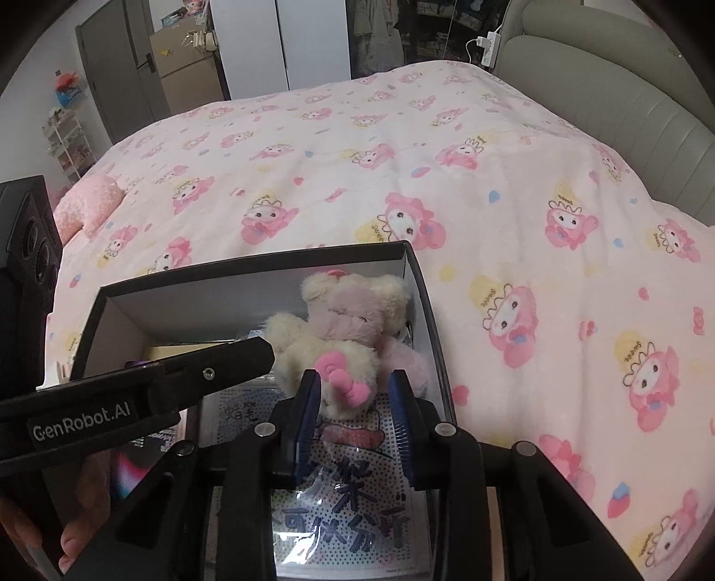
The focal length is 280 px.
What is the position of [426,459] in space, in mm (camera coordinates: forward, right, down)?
(69, 21, 44)

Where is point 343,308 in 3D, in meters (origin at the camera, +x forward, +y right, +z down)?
(0.172, -0.006, 0.002)

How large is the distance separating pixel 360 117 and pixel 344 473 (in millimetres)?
656

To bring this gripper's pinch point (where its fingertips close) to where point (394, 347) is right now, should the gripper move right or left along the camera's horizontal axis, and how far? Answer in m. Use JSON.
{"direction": "right", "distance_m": 0.026}

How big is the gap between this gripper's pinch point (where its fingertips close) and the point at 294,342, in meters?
0.048

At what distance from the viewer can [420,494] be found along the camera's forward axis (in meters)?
0.151

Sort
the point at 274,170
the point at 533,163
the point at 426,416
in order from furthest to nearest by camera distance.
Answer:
the point at 274,170, the point at 533,163, the point at 426,416

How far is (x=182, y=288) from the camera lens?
0.202 metres

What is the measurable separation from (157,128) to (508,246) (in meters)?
1.140

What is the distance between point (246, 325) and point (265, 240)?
12.6cm

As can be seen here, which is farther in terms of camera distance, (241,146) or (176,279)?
(241,146)

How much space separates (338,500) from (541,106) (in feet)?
2.671

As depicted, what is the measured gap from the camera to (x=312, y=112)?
569 mm

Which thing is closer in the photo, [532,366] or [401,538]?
[401,538]

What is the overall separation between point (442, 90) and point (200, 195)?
623 millimetres

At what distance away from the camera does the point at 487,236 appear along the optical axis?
0.866 feet

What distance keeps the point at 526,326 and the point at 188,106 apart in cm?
216.5

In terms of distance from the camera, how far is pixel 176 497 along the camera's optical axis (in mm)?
45

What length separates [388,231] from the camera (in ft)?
0.921

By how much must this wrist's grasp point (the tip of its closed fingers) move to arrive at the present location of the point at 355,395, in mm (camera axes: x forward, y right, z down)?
(10, 0, 10)

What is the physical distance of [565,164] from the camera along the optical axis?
0.861 feet

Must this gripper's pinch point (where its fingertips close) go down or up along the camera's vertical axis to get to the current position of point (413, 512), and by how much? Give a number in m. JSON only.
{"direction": "down", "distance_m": 0.102}

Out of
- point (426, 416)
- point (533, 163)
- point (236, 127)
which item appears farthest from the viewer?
point (236, 127)

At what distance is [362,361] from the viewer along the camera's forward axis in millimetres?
143

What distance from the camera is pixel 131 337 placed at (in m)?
0.229

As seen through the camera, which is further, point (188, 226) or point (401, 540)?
point (188, 226)

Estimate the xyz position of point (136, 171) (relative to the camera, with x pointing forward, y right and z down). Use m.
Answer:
(0.530, -0.620, -0.384)
